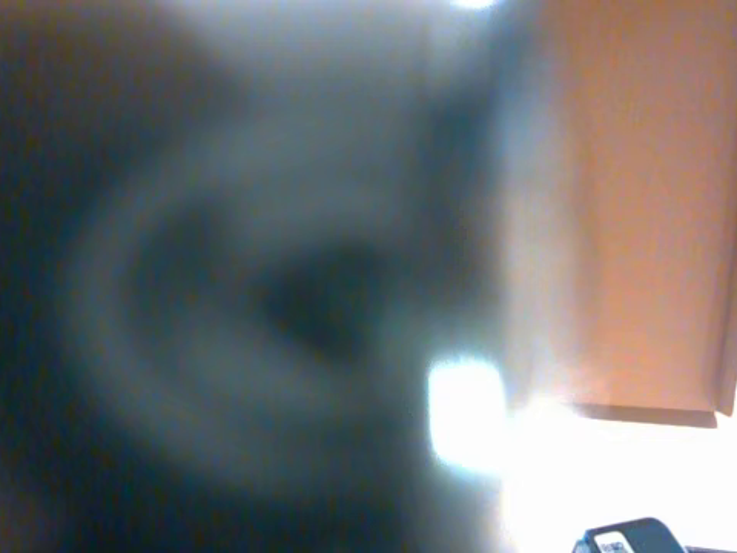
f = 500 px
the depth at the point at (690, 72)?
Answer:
86 cm.
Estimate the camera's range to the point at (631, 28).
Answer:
83 cm.
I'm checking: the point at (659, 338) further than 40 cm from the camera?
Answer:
Yes.
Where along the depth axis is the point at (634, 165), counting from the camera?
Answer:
89 cm.
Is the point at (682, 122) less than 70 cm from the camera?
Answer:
No.
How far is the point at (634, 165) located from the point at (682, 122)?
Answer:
10 cm.
